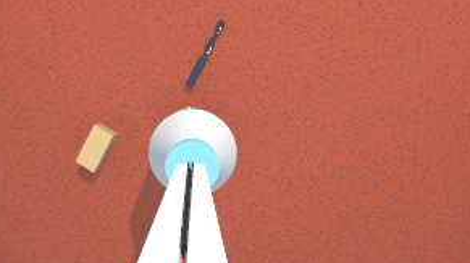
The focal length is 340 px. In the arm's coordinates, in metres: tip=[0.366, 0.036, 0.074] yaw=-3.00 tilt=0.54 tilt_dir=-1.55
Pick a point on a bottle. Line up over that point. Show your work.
Bottle: at (193, 149)
Where the gripper would land: (192, 147)
Error right in the image ≈ 0.000 m
Error up in the image ≈ -0.001 m
Image right, in the arm's axes = (cos(yaw), sin(yaw)) = (cos(-3.00), sin(-3.00)) = (-0.990, -0.141)
Image up, in the arm's axes = (-sin(yaw), cos(yaw)) = (0.141, -0.990)
Move = error right · image right + error up · image up = 0.000 · (-0.990, -0.141) + (-0.001) · (0.141, -0.990) = (0.000, 0.001) m
New position = tip + move = (0.366, 0.036) + (0.000, 0.001) = (0.366, 0.037) m
Distance to move = √(0.000² + 0.001²) = 0.001 m
Already lined up (within 0.02 m)? 0.001 < 0.02, so yes
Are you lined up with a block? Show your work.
Block: at (96, 147)
Where the gripper would land: (192, 147)
Error right in the image ≈ -0.097 m
Error up in the image ≈ -0.019 m
Image right, in the arm's axes = (cos(yaw), sin(yaw)) = (cos(-3.00), sin(-3.00)) = (-0.990, -0.141)
Image up, in the arm's axes = (-sin(yaw), cos(yaw)) = (0.141, -0.990)
Move = error right · image right + error up · image up = -0.097 · (-0.990, -0.141) + (-0.019) · (0.141, -0.990) = (0.093, 0.032) m
New position = tip + move = (0.366, 0.036) + (0.093, 0.032) = (0.459, 0.068) m
Distance to move = √(0.093² + 0.032²) = 0.098 m
Lined up (within 0.02 m)? 0.098 ≥ 0.02, so no
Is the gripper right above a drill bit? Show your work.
Drill bit: at (204, 58)
Where the gripper would land: (192, 147)
Error right in the image ≈ 0.012 m
Error up in the image ≈ 0.068 m
Image right, in the arm's axes = (cos(yaw), sin(yaw)) = (cos(-3.00), sin(-3.00)) = (-0.990, -0.141)
Image up, in the arm's axes = (-sin(yaw), cos(yaw)) = (0.141, -0.990)
Move = error right · image right + error up · image up = 0.012 · (-0.990, -0.141) + 0.068 · (0.141, -0.990) = (-0.002, -0.069) m
New position = tip + move = (0.366, 0.036) + (-0.002, -0.069) = (0.364, -0.033) m
Distance to move = √((-0.002)² + (-0.069)²) = 0.069 m
Lined up (within 0.02 m)? 0.069 ≥ 0.02, so no
